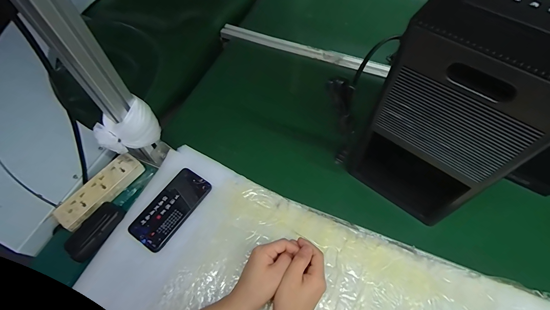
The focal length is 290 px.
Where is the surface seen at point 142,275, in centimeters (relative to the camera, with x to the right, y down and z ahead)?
(-23.2, 21.0, 50.3)

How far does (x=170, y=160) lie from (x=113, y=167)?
0.111 metres

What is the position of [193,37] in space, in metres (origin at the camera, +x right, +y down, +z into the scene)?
(-0.230, -0.331, 0.807)

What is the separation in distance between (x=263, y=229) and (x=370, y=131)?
0.257 m

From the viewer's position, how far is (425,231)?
0.648m

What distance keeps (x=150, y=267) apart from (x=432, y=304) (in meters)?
0.481

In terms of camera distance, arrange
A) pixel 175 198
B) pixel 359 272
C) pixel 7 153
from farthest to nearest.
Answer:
1. pixel 7 153
2. pixel 175 198
3. pixel 359 272

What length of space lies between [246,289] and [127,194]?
1.139 ft

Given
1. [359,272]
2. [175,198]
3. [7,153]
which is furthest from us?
[7,153]

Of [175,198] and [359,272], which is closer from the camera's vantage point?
[359,272]

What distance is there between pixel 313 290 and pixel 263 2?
90.0 centimetres

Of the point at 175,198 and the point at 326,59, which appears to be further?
the point at 326,59

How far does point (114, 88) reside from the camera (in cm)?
45.8

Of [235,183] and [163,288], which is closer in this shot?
[163,288]

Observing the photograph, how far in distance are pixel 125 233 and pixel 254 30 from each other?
2.174 feet

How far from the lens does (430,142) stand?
1.350 ft

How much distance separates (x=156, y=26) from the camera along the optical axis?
0.883 meters

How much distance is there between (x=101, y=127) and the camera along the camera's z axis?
0.488m

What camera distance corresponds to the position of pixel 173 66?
74.3cm

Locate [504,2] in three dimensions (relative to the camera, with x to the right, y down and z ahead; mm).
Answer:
(256, -170, 320)

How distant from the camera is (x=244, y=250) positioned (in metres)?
0.515

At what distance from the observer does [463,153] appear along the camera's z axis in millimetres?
386

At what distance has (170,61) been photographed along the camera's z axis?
29.14 inches
